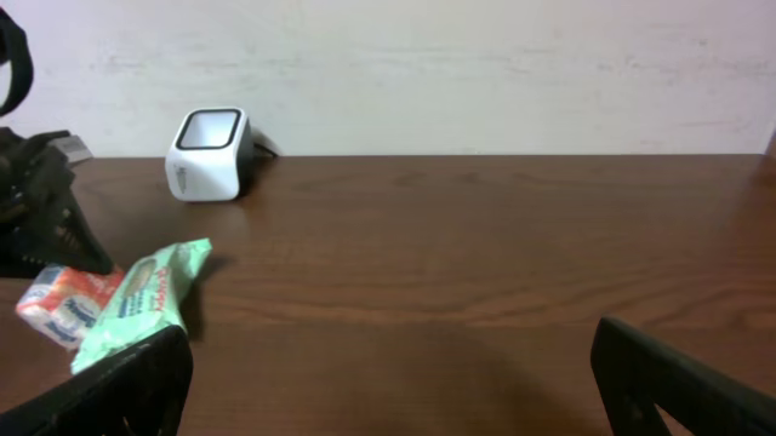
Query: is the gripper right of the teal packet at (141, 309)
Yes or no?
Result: Yes
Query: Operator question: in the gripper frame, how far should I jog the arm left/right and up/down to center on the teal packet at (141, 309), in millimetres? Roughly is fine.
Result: 178 left, 109 down
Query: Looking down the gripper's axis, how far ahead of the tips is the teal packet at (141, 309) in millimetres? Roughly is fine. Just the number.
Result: 157
